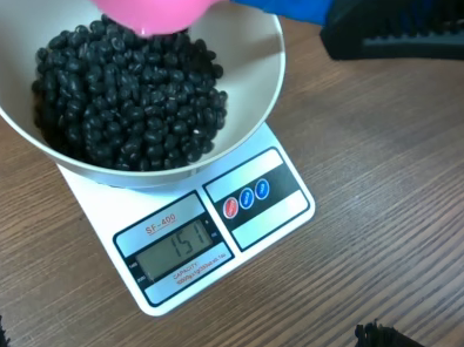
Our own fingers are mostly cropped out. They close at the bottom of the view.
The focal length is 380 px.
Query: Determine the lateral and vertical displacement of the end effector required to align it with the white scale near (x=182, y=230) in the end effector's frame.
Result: The gripper should go 1 centimeter left and 6 centimeters down.
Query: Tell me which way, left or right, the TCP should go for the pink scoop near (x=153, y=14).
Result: Left, as far as I can tell.
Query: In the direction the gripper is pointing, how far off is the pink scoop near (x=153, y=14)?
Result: 14 centimeters.
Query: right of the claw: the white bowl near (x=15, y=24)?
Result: no
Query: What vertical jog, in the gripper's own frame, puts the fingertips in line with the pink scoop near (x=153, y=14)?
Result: The up/down move of the end effector in its own frame that lines it up with the pink scoop near (x=153, y=14) is 8 centimeters up.
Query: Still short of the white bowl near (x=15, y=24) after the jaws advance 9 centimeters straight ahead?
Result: yes
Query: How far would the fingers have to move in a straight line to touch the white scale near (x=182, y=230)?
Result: roughly 17 centimeters
